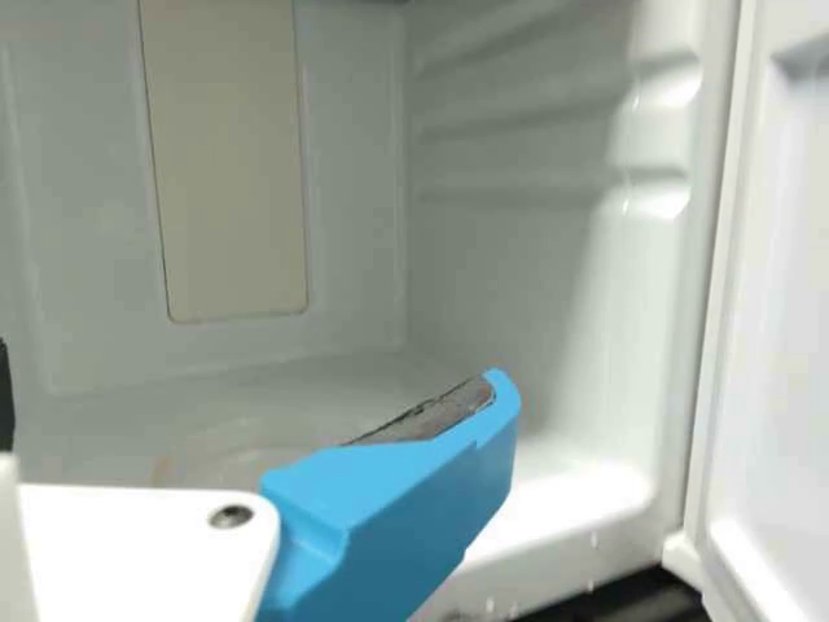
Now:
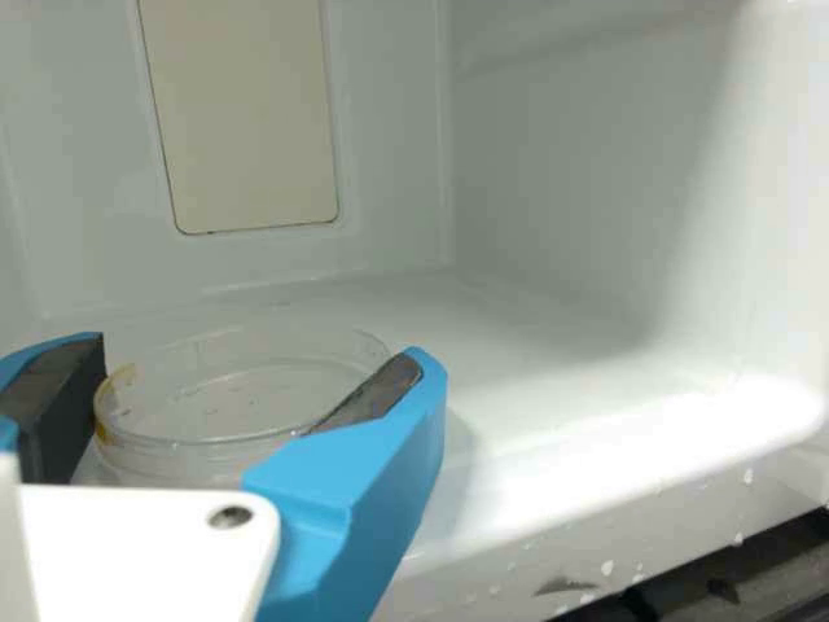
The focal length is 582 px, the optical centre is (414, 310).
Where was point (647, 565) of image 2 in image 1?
[520, 605]
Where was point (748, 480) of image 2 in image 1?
[593, 544]
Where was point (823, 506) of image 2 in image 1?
[658, 561]
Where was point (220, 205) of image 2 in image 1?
[207, 297]
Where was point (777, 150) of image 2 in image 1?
[620, 305]
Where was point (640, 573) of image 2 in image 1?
[515, 610]
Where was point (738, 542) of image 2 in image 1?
[590, 589]
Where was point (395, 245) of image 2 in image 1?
[354, 331]
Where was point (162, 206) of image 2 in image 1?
[158, 298]
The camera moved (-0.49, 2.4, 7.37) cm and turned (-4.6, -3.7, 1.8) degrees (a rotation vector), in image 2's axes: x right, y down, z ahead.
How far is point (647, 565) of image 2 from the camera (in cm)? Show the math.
Same point in image 1: (520, 605)
Lens distortion: small
Without the rotation = (520, 605) rotated by (4.6, 3.7, -1.8) degrees = (563, 548)
Shift in x = 563 - 647 = -84 px
Pixels from centre = 563 - 414 = 149 px
Depth = (focal length · move right - pixels from centre · move ahead) / shift = (582 · (-0.49) - 149 · 7.37) / (-84) = (-285.18 - 1098.13) / (-84) = -1383.31 / (-84) = 16.5 cm
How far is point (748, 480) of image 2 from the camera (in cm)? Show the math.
Same point in image 1: (593, 544)
Lens distortion: small
Without the rotation = (593, 544) rotated by (4.6, 3.7, -1.8) degrees = (636, 490)
Shift in x = 636 - 748 = -112 px
Pixels from centre = 636 - 414 = 222 px
Depth = (focal length · move right - pixels from centre · move ahead) / shift = (582 · (-0.49) - 222 · 7.37) / (-112) = (-285.18 - 1636.14) / (-112) = -1921.32 / (-112) = 17.2 cm
